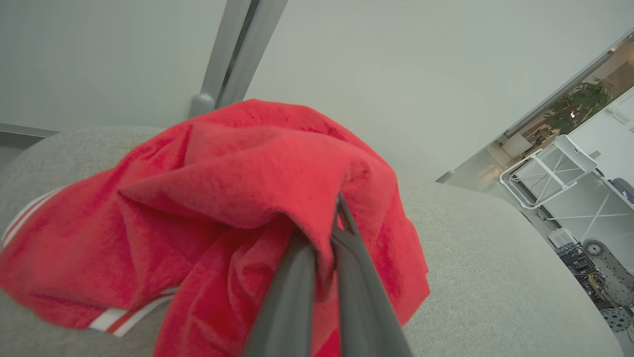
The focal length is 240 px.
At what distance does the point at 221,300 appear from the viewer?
0.10 meters

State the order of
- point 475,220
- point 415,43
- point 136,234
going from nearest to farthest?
1. point 136,234
2. point 475,220
3. point 415,43

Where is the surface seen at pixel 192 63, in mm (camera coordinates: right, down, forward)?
(-213, -196, 413)

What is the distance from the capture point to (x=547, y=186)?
2709mm

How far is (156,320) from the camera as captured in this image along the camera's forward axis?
122mm

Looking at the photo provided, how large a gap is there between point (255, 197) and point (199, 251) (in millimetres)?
59

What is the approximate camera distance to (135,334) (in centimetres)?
11.5

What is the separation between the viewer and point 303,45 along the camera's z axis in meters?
0.45

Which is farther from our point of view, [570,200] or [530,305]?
[570,200]

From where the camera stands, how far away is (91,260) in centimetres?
10.3

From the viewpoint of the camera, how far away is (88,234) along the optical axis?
0.346 feet

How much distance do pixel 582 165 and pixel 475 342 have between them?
3452 millimetres

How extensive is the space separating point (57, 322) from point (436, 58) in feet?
2.28

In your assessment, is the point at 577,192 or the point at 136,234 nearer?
the point at 136,234

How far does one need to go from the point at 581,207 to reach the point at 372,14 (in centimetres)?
367.0

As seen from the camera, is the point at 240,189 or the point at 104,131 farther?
the point at 104,131

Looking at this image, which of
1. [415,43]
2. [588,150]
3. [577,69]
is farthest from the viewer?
[588,150]

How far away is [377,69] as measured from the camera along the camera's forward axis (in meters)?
0.54

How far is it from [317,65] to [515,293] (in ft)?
1.63

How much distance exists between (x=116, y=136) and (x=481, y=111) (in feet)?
3.04

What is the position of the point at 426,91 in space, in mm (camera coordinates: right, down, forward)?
(288, -226, 633)

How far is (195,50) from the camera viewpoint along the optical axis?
397 millimetres

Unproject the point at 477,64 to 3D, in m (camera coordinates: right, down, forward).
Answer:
(0.411, -0.290, 0.609)
